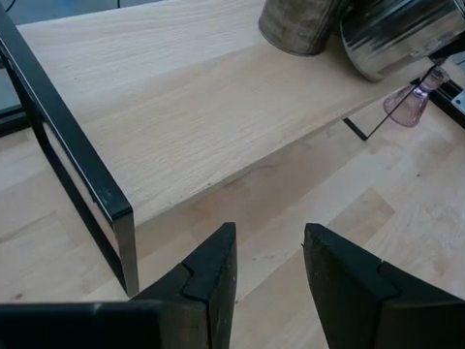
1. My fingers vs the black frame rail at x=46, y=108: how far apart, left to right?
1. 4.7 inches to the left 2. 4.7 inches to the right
1
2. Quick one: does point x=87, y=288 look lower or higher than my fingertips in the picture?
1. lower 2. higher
1
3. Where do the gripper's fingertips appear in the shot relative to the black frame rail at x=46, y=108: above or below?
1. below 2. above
1
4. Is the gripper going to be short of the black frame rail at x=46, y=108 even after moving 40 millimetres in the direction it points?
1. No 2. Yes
2
